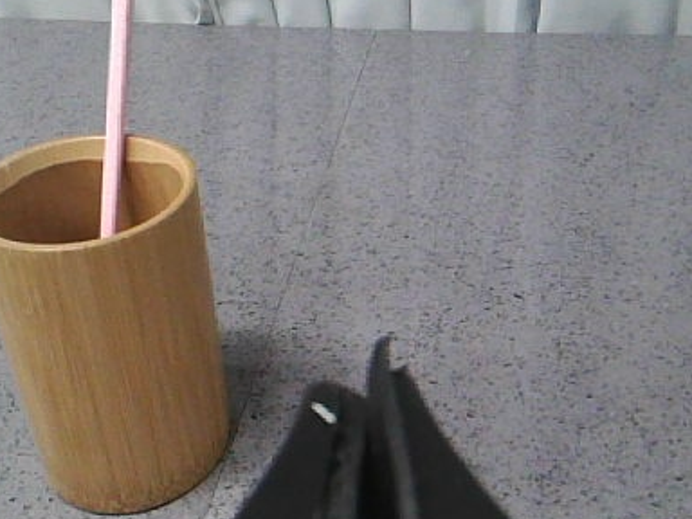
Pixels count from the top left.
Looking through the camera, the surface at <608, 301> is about 459 mm away.
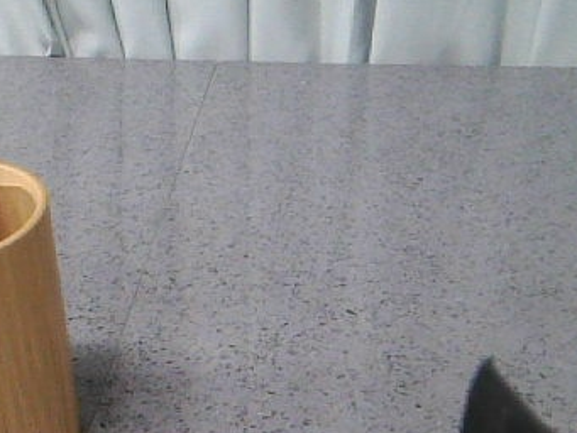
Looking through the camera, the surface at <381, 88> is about 727 mm away.
